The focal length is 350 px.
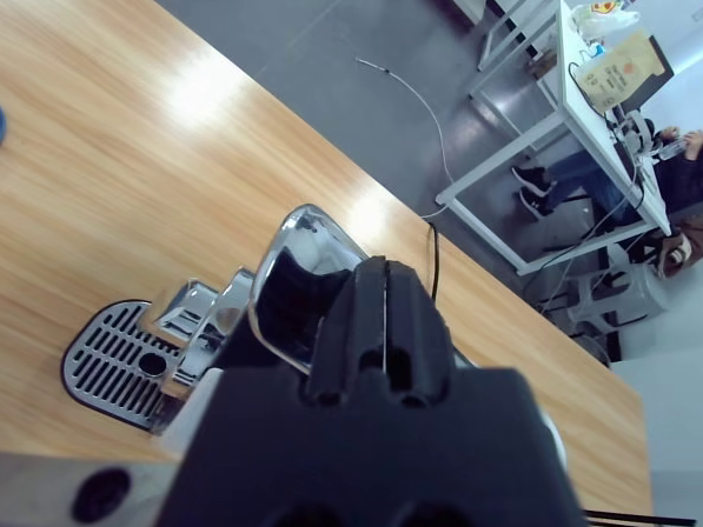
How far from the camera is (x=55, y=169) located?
0.303 metres

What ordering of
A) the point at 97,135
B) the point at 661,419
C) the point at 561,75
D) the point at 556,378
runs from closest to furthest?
the point at 97,135, the point at 556,378, the point at 561,75, the point at 661,419

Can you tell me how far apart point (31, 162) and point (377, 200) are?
36.3 centimetres

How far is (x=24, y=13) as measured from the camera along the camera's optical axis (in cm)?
33.6

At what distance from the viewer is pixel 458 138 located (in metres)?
2.348

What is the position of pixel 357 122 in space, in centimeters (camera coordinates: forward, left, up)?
(180.7, -3.1, 70.3)

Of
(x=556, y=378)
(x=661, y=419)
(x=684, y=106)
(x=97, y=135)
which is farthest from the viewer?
(x=684, y=106)

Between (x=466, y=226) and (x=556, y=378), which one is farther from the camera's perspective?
(x=466, y=226)

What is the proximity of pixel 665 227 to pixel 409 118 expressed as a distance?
141.1 centimetres

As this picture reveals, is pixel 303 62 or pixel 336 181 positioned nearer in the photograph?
pixel 336 181

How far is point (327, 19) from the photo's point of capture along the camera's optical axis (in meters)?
1.994

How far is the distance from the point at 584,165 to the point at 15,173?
2477 millimetres

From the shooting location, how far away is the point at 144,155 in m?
0.349

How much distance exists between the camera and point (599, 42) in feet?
6.964

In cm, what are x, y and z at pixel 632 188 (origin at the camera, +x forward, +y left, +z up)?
(142.5, -118.4, 31.7)

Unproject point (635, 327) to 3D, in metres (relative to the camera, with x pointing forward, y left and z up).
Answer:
(2.324, -1.999, -0.449)

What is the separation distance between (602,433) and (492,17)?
4.179 metres

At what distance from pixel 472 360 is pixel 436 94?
2315mm

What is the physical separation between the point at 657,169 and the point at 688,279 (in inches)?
40.33

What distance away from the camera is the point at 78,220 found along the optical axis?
0.978 ft

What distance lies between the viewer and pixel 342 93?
183.1 centimetres

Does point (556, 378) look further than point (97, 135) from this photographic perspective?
Yes

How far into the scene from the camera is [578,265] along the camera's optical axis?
257.9 centimetres
